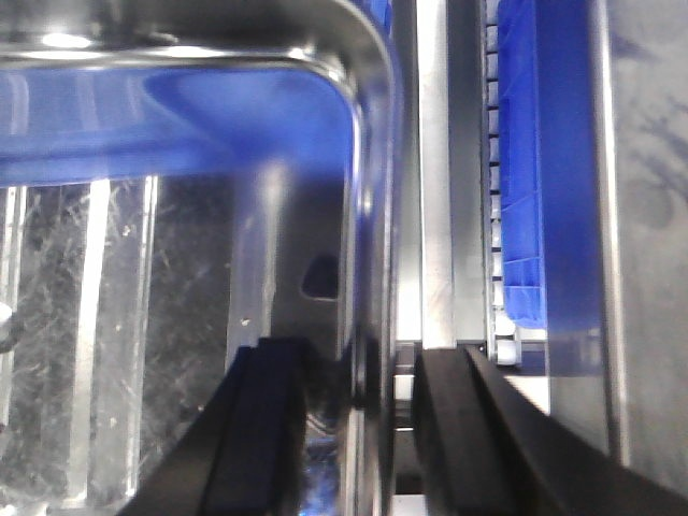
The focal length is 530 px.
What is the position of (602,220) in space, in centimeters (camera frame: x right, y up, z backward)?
(3.8, 0.3, -7.8)

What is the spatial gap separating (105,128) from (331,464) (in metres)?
0.110

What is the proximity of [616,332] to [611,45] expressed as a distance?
0.042m

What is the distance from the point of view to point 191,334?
0.156 meters

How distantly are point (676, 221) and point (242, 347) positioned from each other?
3.29 inches

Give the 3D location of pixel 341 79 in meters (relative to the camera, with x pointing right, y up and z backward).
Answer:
(-0.001, 0.039, -0.130)

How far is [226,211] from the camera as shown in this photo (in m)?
0.152

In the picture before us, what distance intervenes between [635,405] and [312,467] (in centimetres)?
8.4

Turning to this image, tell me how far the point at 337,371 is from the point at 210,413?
0.146 ft

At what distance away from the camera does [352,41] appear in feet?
0.400

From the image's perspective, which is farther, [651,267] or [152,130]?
[152,130]

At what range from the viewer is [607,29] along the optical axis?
78 mm

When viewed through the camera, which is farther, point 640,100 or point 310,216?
point 310,216

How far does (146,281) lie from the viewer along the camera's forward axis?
15.8 cm

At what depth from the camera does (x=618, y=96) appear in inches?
3.04

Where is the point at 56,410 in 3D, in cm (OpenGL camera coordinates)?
(-8.7, -5.2, -16.3)

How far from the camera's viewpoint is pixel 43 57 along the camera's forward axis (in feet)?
0.461

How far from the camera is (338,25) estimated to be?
11.9 centimetres

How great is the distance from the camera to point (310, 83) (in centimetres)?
13.2

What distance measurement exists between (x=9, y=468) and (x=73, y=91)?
0.115 metres

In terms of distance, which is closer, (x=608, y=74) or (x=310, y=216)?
(x=608, y=74)

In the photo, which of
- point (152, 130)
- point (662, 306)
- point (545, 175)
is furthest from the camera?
point (152, 130)

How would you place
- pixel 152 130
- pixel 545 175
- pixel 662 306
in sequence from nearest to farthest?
pixel 662 306, pixel 545 175, pixel 152 130
